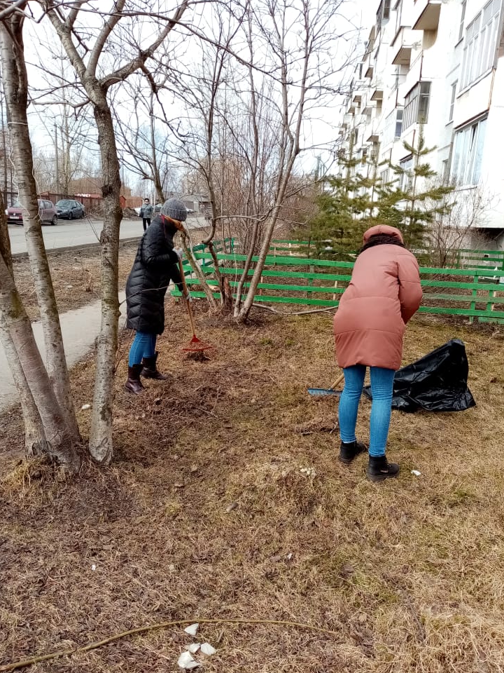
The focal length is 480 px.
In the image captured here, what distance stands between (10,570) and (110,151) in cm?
223

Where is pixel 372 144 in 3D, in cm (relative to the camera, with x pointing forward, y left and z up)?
(3489, -865, 1384)

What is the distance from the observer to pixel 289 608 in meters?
2.15

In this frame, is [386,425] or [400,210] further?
[400,210]

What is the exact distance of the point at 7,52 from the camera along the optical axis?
2417 mm

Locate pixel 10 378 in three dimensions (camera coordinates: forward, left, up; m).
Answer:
(4.93, 2.50, -0.43)

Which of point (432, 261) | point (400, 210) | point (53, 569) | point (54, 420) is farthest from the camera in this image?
point (432, 261)

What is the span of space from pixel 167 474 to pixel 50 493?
0.74 metres

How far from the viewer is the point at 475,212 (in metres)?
11.7

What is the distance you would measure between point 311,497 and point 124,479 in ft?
3.81

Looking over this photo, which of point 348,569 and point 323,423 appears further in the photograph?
point 323,423

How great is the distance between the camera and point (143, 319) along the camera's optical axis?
438 cm

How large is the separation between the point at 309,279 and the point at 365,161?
301cm

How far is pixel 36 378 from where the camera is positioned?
103 inches

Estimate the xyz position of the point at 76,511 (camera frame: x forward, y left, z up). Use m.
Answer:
(2.69, 0.99, -0.99)

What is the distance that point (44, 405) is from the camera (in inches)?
106

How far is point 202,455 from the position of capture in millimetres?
3461

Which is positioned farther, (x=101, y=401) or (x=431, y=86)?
(x=431, y=86)

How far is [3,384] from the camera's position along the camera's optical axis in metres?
4.75

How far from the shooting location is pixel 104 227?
2761mm

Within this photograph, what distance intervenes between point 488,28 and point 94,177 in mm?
12161

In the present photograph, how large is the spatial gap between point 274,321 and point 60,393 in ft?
17.4

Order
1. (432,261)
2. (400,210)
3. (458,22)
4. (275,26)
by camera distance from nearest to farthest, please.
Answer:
1. (275,26)
2. (400,210)
3. (432,261)
4. (458,22)
